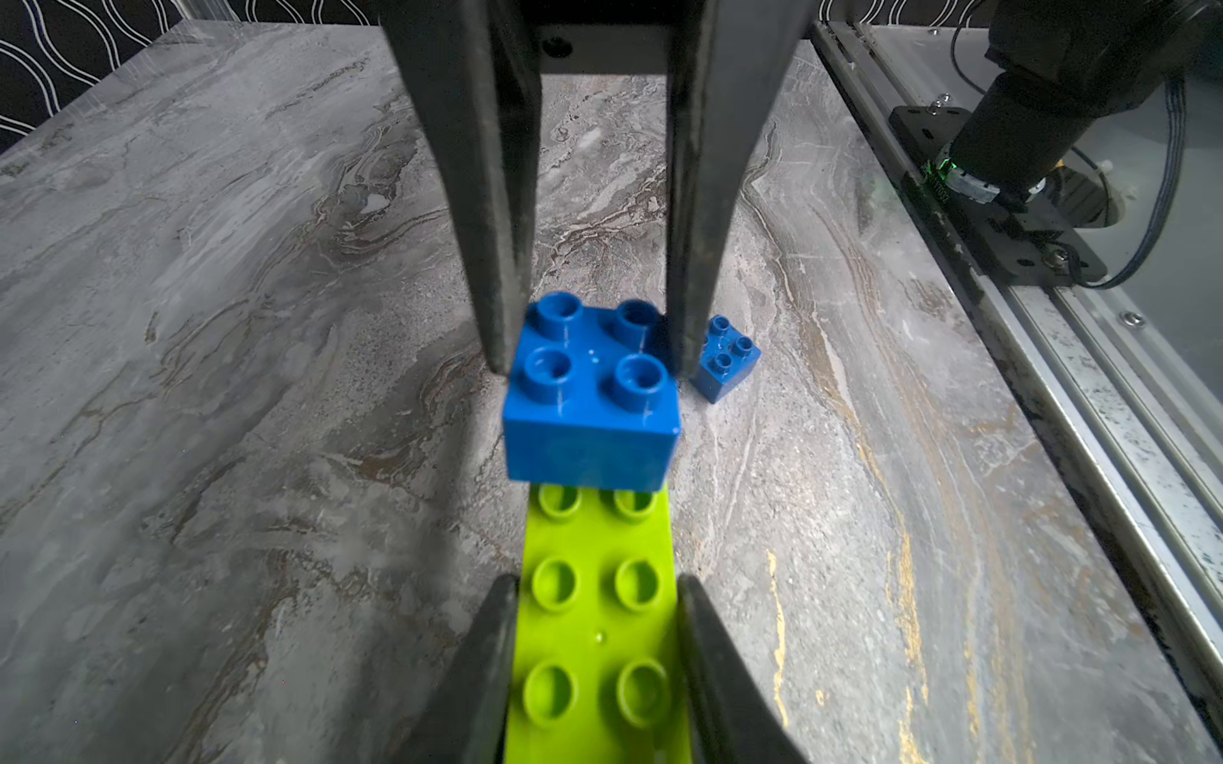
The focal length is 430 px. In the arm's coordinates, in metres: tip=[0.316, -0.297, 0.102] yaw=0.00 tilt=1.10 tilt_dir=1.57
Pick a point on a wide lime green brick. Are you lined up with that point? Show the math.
Wide lime green brick: pixel (596, 696)
Going straight down, the gripper lands at: (603, 602)
Offset right in the image ≈ -0.001 m
Offset up in the image ≈ -0.016 m
Image right, in the arm's axes = (cos(yaw), sin(yaw)) = (cos(0.00), sin(0.00)) = (1.000, 0.000)
Image up, in the arm's axes = (-sin(yaw), cos(yaw)) = (0.000, 1.000)
Move = offset right · image right + offset up · image up = -0.001 · (1.000, 0.000) + (-0.016) · (0.000, 1.000) = (-0.001, -0.016) m
New position = tip + move = (0.316, -0.297) + (-0.001, -0.016) = (0.315, -0.313) m
Distance to move = √((-0.001)² + (-0.016)²) = 0.016 m
Lined up (within 0.02 m)? 0.016 < 0.02, so yes
